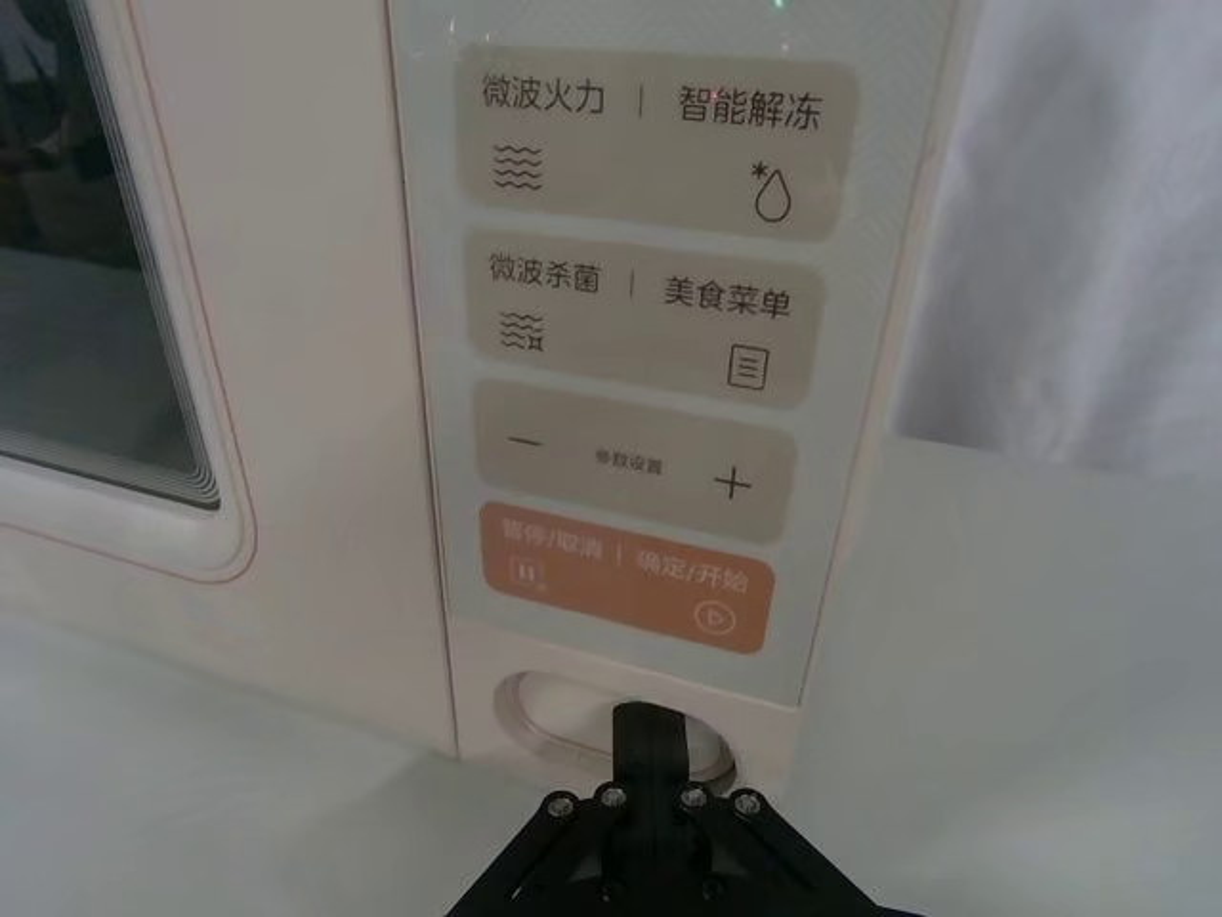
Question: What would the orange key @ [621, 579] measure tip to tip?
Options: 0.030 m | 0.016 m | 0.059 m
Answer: 0.059 m

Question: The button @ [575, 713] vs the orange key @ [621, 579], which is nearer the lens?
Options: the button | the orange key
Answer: the orange key

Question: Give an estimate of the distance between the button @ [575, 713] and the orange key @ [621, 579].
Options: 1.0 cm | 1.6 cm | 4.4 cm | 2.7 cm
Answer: 4.4 cm

